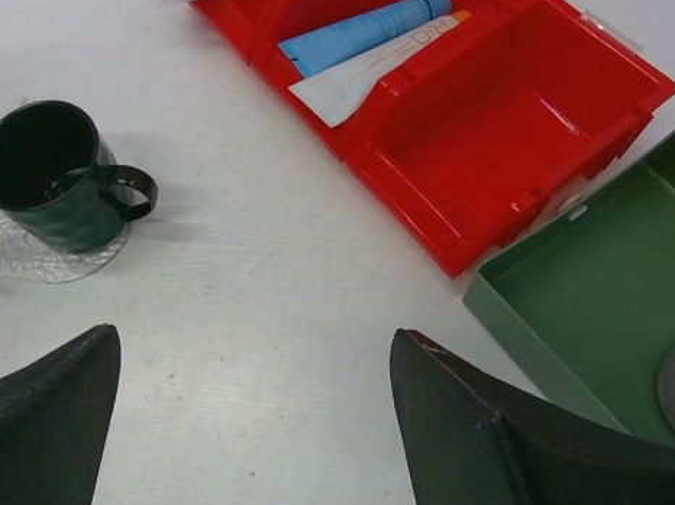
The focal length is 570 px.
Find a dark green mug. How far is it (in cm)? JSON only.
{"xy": [45, 167], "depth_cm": 44.5}
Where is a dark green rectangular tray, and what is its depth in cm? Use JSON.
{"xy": [587, 301], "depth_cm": 38.8}
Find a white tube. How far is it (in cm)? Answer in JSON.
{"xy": [335, 91], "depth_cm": 41.7}
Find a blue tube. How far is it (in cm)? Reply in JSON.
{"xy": [329, 45], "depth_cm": 44.2}
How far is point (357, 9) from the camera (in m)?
0.47
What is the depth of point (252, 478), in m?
0.37
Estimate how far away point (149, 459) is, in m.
0.39
